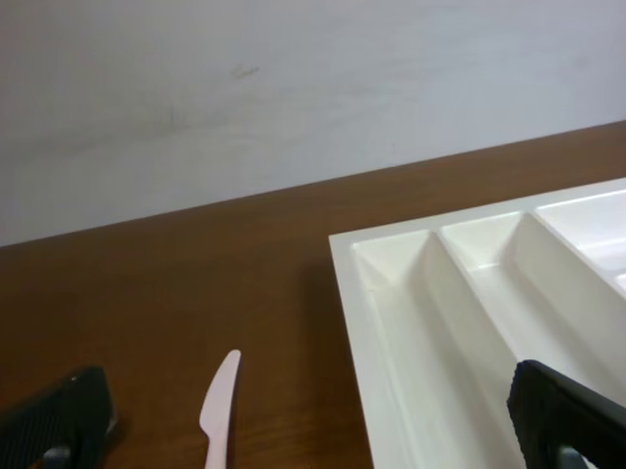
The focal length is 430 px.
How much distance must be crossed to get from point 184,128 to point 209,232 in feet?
0.495

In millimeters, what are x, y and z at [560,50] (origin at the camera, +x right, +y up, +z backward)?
(332, 248, -563)

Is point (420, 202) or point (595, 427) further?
point (420, 202)

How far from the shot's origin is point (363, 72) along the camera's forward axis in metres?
0.560

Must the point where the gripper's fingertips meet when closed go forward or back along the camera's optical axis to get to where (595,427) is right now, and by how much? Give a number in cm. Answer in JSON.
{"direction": "back", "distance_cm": 2.7}

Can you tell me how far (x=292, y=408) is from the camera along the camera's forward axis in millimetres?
296

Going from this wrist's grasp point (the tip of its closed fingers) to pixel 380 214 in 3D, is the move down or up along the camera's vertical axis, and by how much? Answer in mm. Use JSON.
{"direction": "up", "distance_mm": 58}

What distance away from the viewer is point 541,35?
1.817 ft

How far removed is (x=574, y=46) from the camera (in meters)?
0.563

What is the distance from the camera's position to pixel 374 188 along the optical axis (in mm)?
573

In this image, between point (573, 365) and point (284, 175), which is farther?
point (284, 175)

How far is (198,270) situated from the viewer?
47.6cm

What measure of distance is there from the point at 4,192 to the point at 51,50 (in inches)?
8.68

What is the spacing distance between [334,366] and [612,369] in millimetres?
185

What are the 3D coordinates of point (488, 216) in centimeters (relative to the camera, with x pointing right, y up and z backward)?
(15.3, 1.5, -37.0)

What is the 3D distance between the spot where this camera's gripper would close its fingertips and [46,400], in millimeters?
51

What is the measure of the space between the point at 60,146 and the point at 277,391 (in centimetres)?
48.2

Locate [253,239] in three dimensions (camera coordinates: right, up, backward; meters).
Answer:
(-0.072, -0.006, -0.513)

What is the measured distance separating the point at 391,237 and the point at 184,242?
11.29 inches

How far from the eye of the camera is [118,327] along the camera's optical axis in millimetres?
411

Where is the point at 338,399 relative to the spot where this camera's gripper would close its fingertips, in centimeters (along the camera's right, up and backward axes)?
(1.9, -8.1, -20.0)

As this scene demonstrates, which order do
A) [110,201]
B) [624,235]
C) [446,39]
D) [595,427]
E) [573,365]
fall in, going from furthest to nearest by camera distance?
[110,201] > [446,39] > [624,235] > [573,365] > [595,427]

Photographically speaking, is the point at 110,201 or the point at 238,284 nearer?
the point at 238,284

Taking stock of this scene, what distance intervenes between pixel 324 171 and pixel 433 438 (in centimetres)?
42.7

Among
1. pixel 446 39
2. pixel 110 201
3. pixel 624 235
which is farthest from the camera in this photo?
pixel 110 201

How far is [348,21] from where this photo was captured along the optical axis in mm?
532

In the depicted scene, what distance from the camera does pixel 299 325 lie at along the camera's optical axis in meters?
0.367
